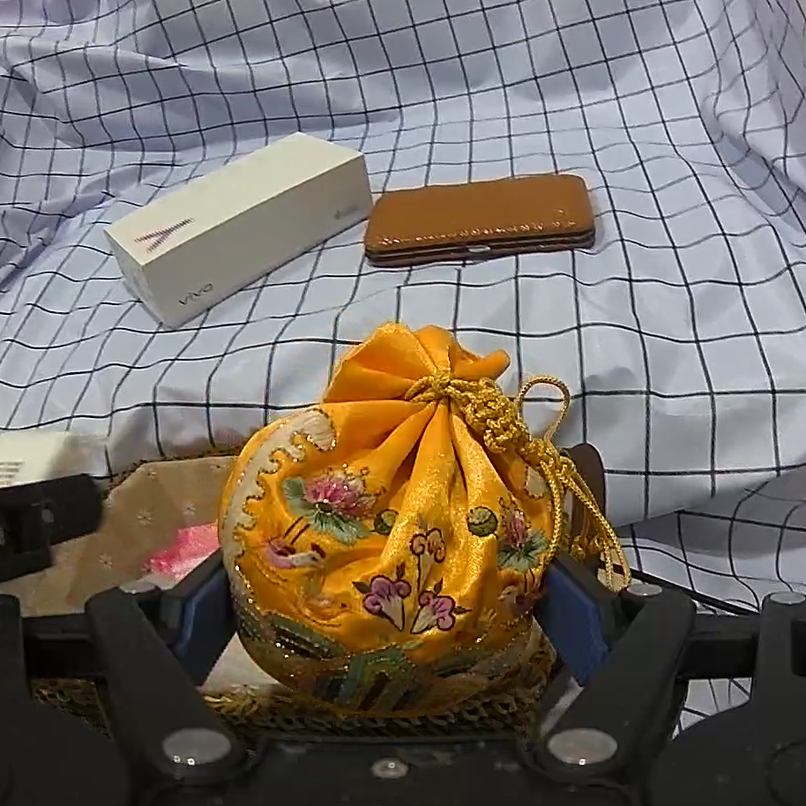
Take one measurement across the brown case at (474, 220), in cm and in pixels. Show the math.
True span ≈ 15.0 cm
Edge pixels: (366, 231), (591, 209)
Span in the image = √((591 - 366)² + (231 - 209)²) = 226 px
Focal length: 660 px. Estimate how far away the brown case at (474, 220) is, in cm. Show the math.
Distance = focal length · true span / span in the image = 660 · 15.0 / 226 = 43.8 cm
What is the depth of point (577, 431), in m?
0.334
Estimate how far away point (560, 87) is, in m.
0.557
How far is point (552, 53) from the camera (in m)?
0.544
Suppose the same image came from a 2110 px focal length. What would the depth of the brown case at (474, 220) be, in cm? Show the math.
Distance = focal length · true span / span in the image = 2110 · 15.0 / 226 = 140.0 cm
